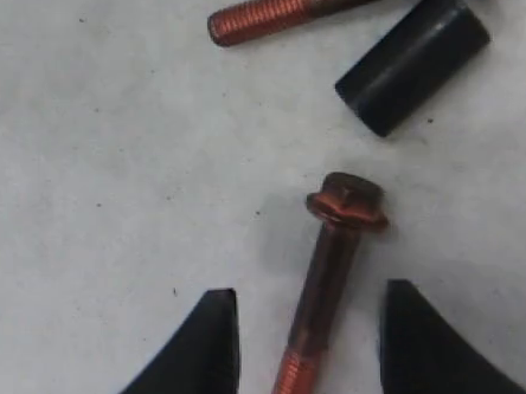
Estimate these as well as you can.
If I drew a straight line from the sleeve @ [410, 62] to the surface at [385, 216], how long would it be?
(A) 25.6 cm
(B) 4.0 cm
(C) 13.8 cm
(D) 7.4 cm
B
distance the surface at [206, 247] and the surface at [237, 138]
(A) 1.7 cm
(B) 0.9 cm
(C) 3.1 cm
C
How far from the camera would you say the surface at [387, 75] is?
(A) 27.3 cm
(B) 12.7 cm
B
What distance separates the surface at [387, 75] from the surface at [380, 91]?
0.4 cm.
